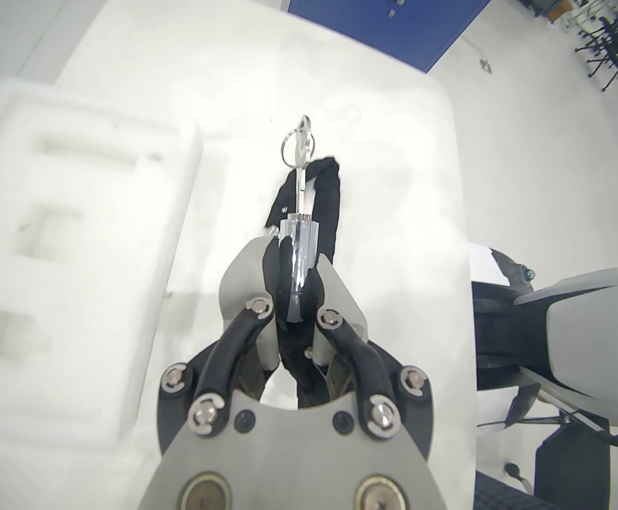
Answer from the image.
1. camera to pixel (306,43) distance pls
approximately 359 millimetres
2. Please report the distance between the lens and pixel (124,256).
approximately 196 millimetres
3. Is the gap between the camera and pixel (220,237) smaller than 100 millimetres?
no
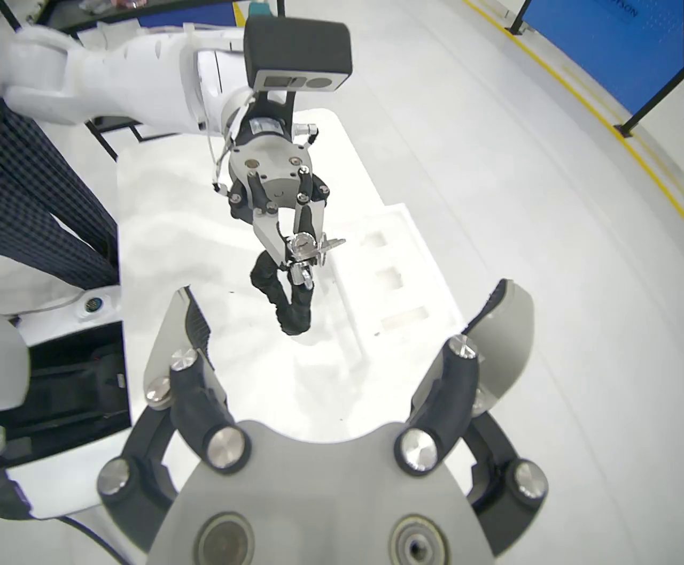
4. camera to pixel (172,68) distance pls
approximately 253 millimetres
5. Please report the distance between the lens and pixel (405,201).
approximately 1398 millimetres
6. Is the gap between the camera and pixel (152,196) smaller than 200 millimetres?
no
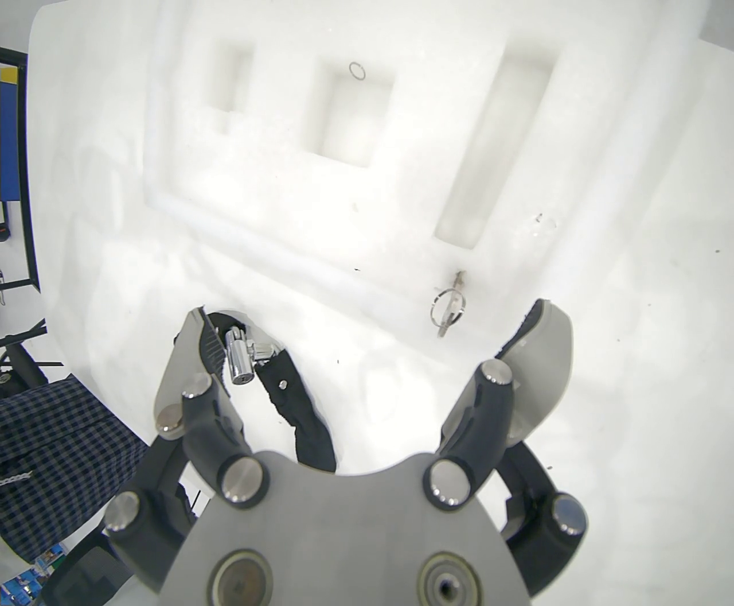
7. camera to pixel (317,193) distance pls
approximately 174 millimetres
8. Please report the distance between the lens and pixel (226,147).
approximately 189 millimetres
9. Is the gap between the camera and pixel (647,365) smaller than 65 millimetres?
no
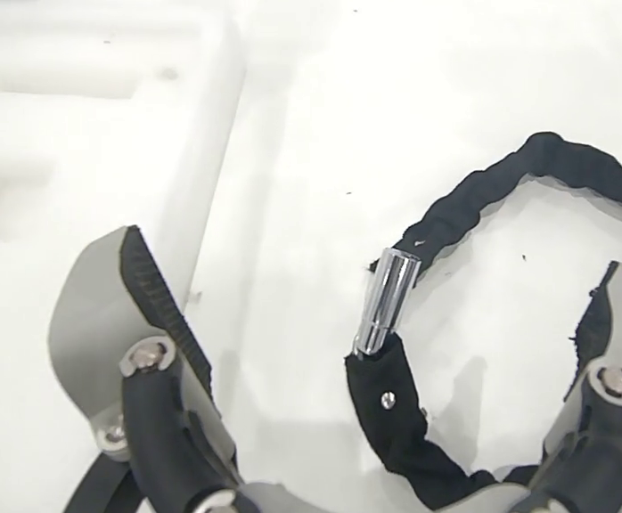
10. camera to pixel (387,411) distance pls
approximately 189 millimetres
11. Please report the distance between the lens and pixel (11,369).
approximately 197 millimetres
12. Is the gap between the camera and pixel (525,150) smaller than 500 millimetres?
yes
